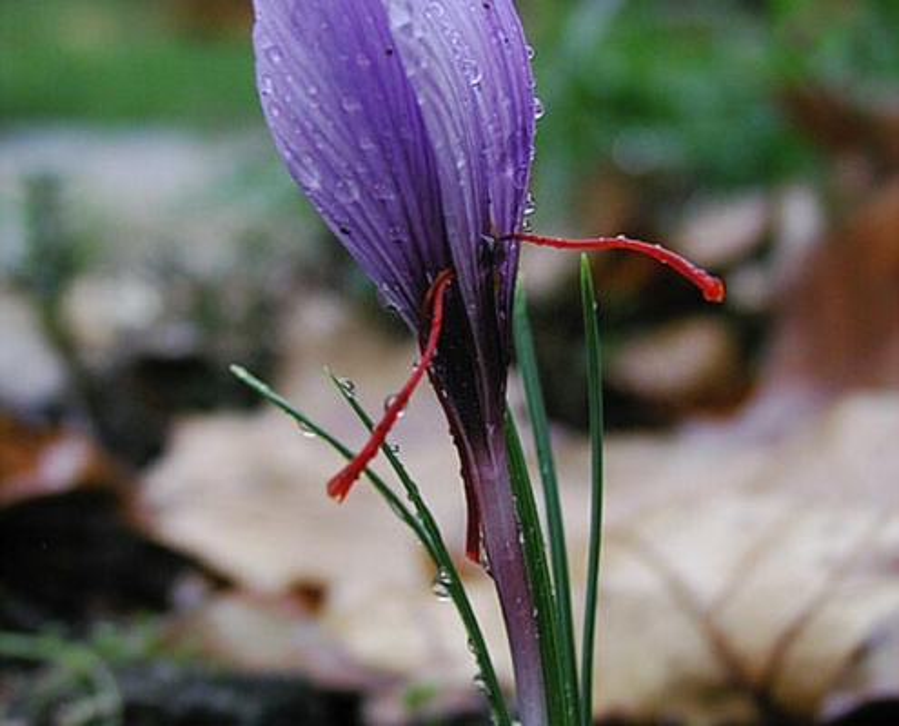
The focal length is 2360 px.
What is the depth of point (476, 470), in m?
0.244
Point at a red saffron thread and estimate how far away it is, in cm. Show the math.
Location: (400, 398)
Edge pixels: (338, 501), (451, 271)
Span in pixels = √((451 − 338)² + (501 − 271)²) = 256 px
Real span ≈ 2.4 cm
Depth = focal length × real span / span in pixels = 2360 × 2.4 / 256 = 22.1 cm
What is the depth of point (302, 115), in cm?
22.8
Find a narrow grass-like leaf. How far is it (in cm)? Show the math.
Location: (549, 496)
Edge pixels: (520, 285), (578, 714)
Span in pixels = √((578 − 520)² + (714 − 285)²) = 433 px
Real span ≈ 4.8 cm
Depth = focal length × real span / span in pixels = 2360 × 4.8 / 433 = 26.2 cm
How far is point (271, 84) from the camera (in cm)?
22.7
